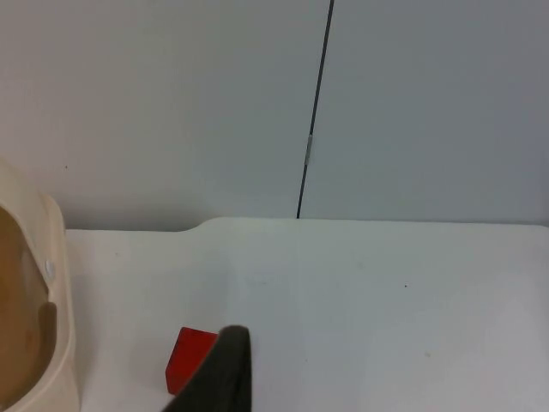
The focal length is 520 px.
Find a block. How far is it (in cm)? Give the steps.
Position in the image: (190, 356)
Edges: (166, 385), (201, 331)
Size in pixels = √((201 - 166)² + (385 - 331)²) = 64 px
Actual size ≈ 6.2 cm
Distance from the camera = focal length · actual size / size in pixels = 520 · 6.2 / 64 = 50.4 cm
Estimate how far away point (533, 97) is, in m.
0.60
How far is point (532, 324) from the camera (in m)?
0.63
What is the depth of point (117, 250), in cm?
66.4
